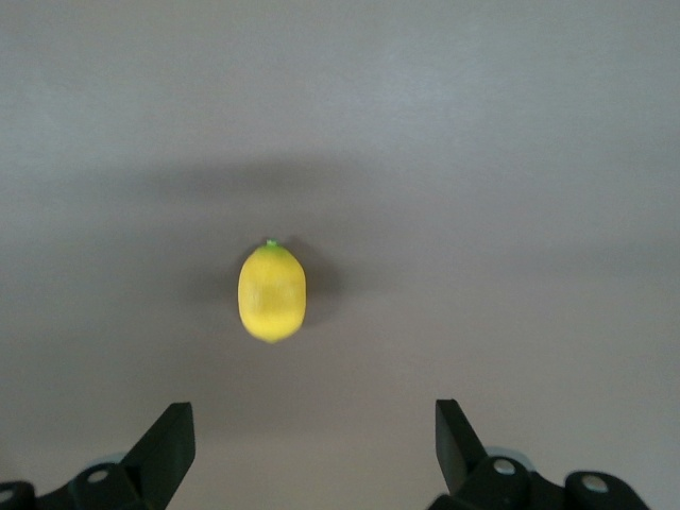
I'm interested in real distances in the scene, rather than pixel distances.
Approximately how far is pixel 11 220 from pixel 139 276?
131 mm

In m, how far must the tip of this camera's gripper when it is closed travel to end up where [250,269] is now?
0.215

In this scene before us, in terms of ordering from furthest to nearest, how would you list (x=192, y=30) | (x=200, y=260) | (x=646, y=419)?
1. (x=646, y=419)
2. (x=200, y=260)
3. (x=192, y=30)

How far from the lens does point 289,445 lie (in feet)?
1.499

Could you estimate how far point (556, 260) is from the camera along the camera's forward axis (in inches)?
15.40

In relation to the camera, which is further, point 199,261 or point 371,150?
point 199,261

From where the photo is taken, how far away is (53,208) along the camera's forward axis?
0.388m

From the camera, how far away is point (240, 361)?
0.429 m

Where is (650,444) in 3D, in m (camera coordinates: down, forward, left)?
(0.206, 0.446, -0.337)

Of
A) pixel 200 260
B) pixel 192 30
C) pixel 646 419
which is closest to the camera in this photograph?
pixel 192 30

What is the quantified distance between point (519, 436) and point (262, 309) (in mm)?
315

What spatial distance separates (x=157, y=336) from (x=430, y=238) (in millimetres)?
294

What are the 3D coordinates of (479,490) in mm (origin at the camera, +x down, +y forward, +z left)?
(55, 95, -32)

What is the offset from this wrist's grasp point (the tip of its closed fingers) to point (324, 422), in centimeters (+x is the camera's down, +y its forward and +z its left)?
(12.1, 28.4, 0.9)

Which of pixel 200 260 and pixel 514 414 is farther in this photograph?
pixel 514 414

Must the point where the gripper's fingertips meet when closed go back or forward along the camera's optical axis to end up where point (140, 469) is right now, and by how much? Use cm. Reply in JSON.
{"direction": "back", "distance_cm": 5.1}

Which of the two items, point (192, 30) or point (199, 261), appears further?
point (199, 261)

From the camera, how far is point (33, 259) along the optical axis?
403mm

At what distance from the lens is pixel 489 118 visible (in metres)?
0.357

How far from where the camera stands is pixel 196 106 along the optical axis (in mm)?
360

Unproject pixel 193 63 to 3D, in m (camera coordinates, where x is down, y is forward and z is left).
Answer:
(-0.166, 0.350, 0.127)

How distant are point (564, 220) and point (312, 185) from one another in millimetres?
236

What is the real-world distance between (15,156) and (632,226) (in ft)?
1.890

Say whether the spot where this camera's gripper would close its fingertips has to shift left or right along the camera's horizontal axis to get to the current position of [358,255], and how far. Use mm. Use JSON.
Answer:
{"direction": "right", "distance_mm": 26}

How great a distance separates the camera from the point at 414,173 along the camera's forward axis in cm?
37.1

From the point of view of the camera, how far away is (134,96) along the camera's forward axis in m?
0.358

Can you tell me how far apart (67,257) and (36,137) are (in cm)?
11.4
